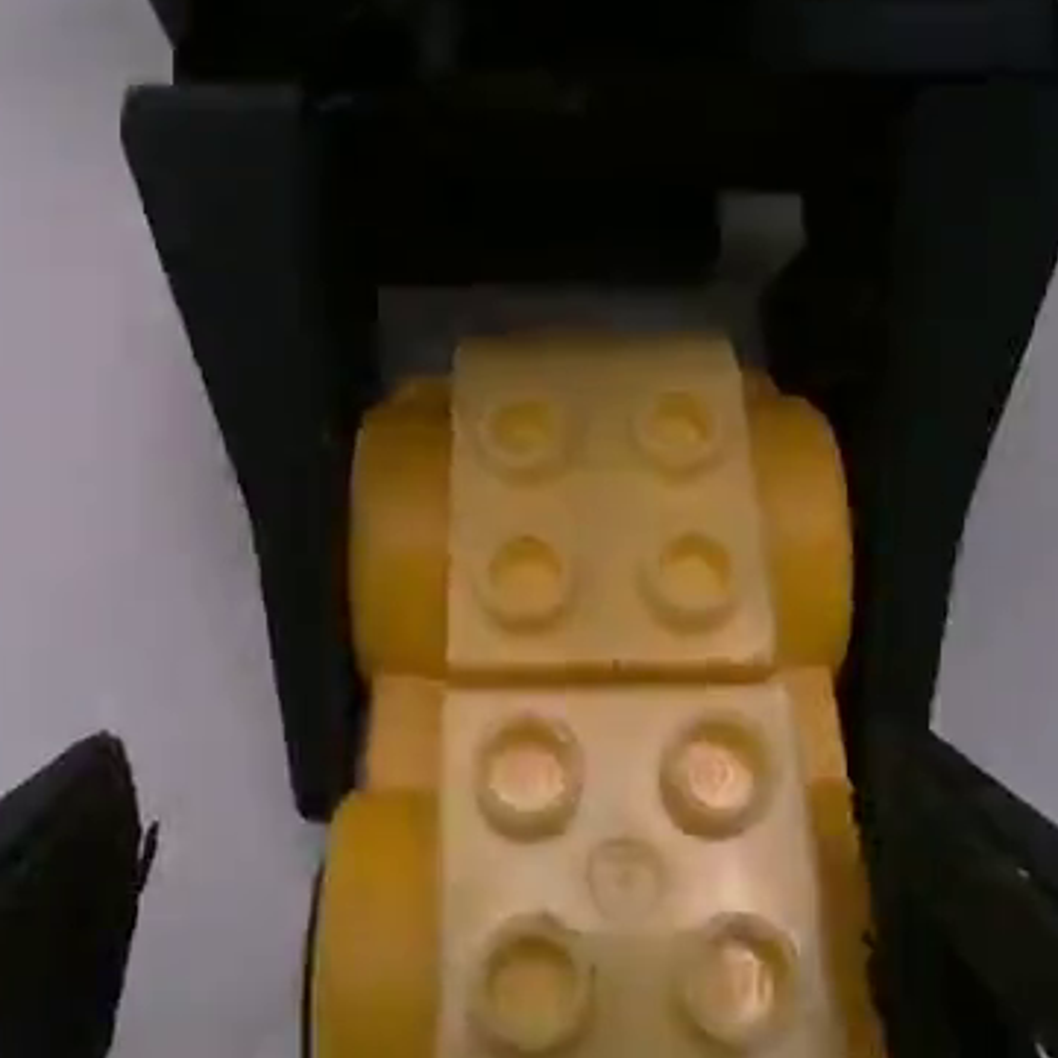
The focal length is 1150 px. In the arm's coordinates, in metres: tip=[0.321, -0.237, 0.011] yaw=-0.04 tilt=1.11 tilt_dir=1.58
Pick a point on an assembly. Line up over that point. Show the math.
Assembly: at (605, 675)
Where the gripper would land: (508, 811)
Offset right in the image ≈ 0.009 m
Offset up in the image ≈ 0.012 m
Image right, in the arm's axes = (cos(yaw), sin(yaw)) = (cos(-0.04), sin(-0.04)) = (0.999, -0.040)
Image up, in the arm's axes = (-sin(yaw), cos(yaw)) = (0.040, 0.999)
Move = offset right × image right + offset up × image up = 0.009 × (0.999, -0.040) + 0.012 × (0.040, 0.999) = (0.009, 0.012) m
New position = tip + move = (0.321, -0.237) + (0.009, 0.012) = (0.330, -0.225) m
Distance to move = √(0.009² + 0.012²) = 0.015 m
Lined up before moving (within 0.02 m)? 0.015 < 0.02, so yes
